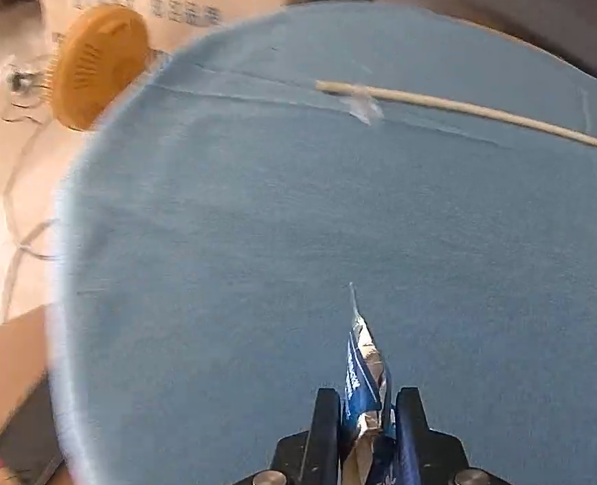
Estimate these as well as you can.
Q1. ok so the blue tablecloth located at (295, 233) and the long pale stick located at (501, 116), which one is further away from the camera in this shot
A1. long pale stick

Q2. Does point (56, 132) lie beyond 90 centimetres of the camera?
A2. Yes.

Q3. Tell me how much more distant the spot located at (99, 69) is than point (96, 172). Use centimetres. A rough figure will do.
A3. 61

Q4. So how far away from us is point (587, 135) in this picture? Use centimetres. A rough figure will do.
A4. 41

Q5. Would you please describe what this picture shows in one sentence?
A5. A black gripper holds a crumpled blue and silver wrapper above a blue cloth-covered surface, with a long pale stick lying across the far side and a round orange object beyond the edge.

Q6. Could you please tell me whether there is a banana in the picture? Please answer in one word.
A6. No

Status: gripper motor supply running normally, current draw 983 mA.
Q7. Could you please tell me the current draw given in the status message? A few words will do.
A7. 983 mA

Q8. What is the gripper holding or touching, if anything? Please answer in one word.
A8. Wrapper

